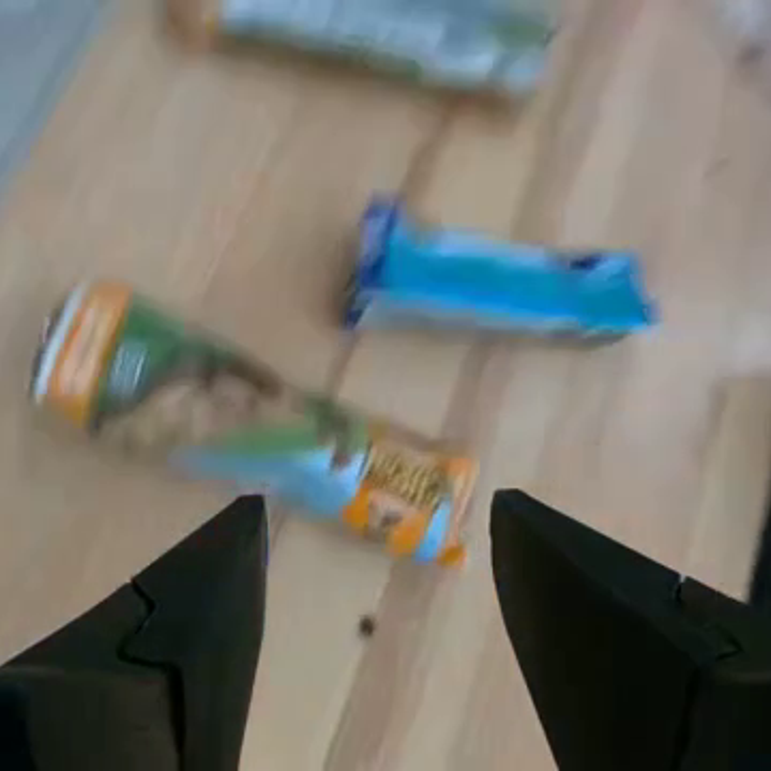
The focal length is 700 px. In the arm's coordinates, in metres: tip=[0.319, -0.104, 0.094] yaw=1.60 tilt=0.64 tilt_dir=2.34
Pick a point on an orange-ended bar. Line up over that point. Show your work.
Orange-ended bar: at (253, 420)
Spot straight below the gripper: (168, 479)
Gap right in the image ≈ 0.020 m
Gap up in the image ≈ 0.016 m
Image right, in the arm's axes = (cos(yaw), sin(yaw)) = (cos(1.60), sin(1.60)) = (-0.029, 1.000)
Image up, in the arm's axes = (-sin(yaw), cos(yaw)) = (-1.000, -0.029)
Move = gap right * image right + gap up * image up = 0.020 * (-0.029, 1.000) + 0.016 * (-1.000, -0.029) = (-0.017, 0.020) m
Target = tip + move = (0.319, -0.104) + (-0.017, 0.020) = (0.302, -0.084) m
Distance to move = sqrt((-0.017)^2 + 0.020^2) = 0.026 m
Lined up before the move (within 0.02 m)? 0.026 >= 0.02, so no
